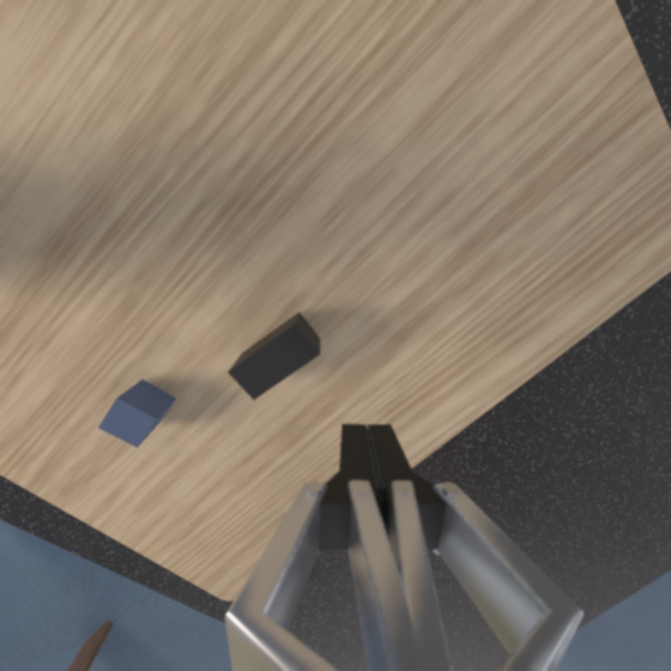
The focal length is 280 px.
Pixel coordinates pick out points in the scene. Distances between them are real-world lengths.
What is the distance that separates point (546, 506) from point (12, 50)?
0.535 m

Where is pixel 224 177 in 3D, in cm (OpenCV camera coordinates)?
(-7.2, -10.2, 18.0)

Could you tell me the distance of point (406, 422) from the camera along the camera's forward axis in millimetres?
244

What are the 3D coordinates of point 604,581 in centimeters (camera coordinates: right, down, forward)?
(31.6, 28.9, 32.6)

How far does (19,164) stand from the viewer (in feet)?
0.563

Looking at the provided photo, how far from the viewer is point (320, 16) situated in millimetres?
159

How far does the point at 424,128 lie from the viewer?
0.179 meters

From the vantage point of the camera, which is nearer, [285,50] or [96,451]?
[285,50]

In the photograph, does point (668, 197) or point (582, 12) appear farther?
point (668, 197)

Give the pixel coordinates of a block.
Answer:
(276, 356)

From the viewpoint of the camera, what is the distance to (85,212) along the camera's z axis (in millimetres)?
181

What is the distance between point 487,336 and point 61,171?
0.315 m

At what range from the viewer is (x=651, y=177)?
0.196 metres

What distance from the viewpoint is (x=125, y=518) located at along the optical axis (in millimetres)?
256

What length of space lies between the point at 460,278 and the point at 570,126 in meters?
0.116

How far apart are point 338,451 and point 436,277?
16.9 cm

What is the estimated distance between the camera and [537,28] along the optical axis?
0.549 ft

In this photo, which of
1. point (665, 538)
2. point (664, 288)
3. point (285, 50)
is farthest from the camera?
point (665, 538)
